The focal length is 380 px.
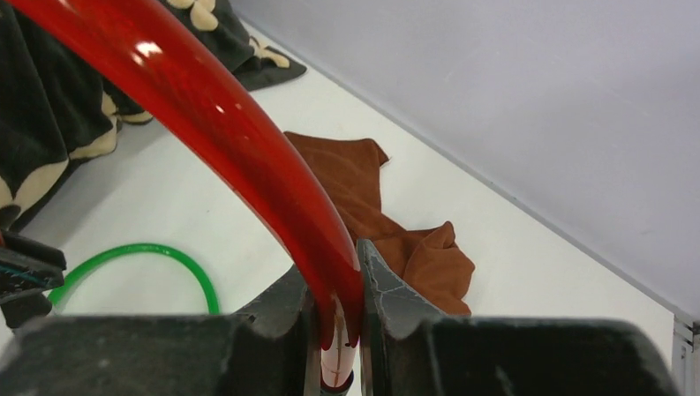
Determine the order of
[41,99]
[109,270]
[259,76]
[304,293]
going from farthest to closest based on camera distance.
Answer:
[259,76] → [109,270] → [41,99] → [304,293]

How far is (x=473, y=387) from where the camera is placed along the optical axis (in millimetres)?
31

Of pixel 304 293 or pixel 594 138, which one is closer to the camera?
pixel 304 293

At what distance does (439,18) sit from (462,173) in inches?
10.55

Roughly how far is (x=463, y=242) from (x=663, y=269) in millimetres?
361

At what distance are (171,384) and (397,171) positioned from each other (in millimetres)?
641

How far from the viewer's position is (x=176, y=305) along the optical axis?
45.4 cm

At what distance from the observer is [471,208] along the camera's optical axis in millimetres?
664

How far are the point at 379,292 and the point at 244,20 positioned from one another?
0.82 meters

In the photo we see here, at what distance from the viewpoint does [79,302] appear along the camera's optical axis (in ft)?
1.41

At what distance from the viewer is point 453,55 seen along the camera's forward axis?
610 millimetres

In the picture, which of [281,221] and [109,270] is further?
[109,270]

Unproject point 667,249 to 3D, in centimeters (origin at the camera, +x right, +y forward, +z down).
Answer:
(52.4, 62.9, 8.5)

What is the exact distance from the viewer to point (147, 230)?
1.614 ft

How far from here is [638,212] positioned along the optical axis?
61.7 centimetres

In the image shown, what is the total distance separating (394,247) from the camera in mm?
549

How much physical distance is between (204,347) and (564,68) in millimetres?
629

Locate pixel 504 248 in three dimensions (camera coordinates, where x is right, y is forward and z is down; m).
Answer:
(0.258, 0.638, 0.084)

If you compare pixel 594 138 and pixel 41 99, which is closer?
pixel 41 99

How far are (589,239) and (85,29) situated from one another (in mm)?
799

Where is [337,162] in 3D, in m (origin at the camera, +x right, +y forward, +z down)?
(-0.020, 0.616, -0.057)

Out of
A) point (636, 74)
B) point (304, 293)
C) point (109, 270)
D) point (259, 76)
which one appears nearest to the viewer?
point (304, 293)

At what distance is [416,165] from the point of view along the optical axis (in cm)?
68.2
